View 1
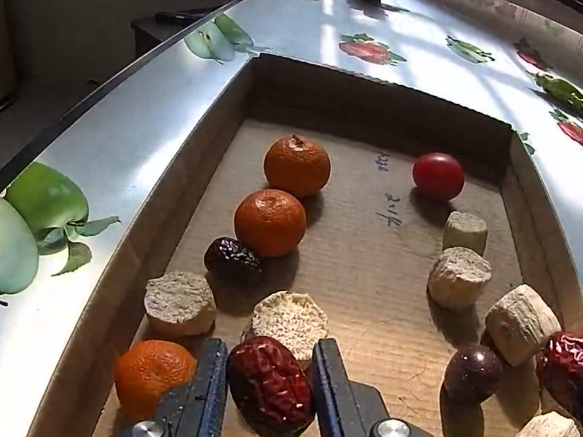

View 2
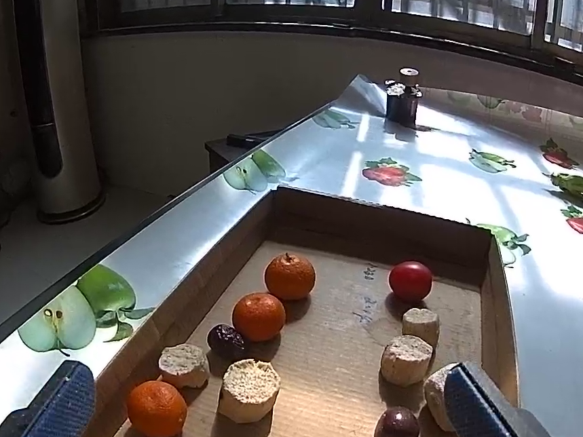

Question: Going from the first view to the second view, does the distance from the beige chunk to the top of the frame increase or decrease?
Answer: increase

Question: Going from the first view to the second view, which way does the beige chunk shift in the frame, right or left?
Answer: left

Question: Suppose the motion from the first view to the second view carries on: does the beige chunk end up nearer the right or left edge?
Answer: left

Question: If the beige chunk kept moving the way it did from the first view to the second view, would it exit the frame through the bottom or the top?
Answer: the bottom

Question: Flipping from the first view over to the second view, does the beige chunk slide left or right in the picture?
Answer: left

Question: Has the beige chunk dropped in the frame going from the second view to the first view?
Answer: no

